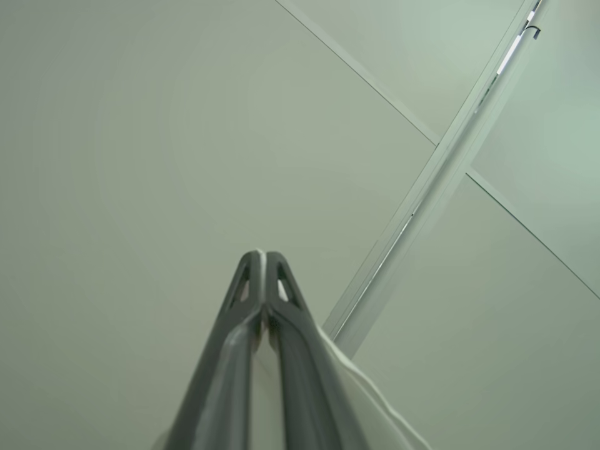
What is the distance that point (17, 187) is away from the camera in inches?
14.36

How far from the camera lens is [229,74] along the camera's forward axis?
449mm

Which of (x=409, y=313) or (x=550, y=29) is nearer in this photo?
(x=409, y=313)

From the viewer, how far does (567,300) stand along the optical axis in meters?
0.632

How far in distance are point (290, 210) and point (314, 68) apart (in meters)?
0.226

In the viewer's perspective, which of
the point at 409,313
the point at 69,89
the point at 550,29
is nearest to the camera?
the point at 69,89

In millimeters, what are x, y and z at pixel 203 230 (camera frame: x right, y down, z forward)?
(-139, 8, 436)

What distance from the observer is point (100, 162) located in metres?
0.397

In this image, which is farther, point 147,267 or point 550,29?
point 550,29

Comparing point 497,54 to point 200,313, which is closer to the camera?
point 200,313

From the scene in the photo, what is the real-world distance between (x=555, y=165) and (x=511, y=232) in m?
0.161

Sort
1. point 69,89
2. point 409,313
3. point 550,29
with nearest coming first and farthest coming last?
point 69,89
point 409,313
point 550,29

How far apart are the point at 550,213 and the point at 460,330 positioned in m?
0.286

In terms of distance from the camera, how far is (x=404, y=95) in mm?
537

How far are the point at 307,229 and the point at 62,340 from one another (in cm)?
37.7

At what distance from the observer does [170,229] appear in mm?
424

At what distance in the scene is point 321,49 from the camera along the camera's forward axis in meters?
0.495

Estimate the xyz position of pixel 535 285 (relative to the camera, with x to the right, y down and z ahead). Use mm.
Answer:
(449, 117, 609)

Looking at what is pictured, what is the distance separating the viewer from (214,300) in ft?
1.452

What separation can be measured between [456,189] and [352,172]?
191mm

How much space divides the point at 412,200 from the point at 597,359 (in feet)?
1.831

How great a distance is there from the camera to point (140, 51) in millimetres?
411

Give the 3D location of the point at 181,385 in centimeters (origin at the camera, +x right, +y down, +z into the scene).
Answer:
(-17.1, 23.4, 42.0)
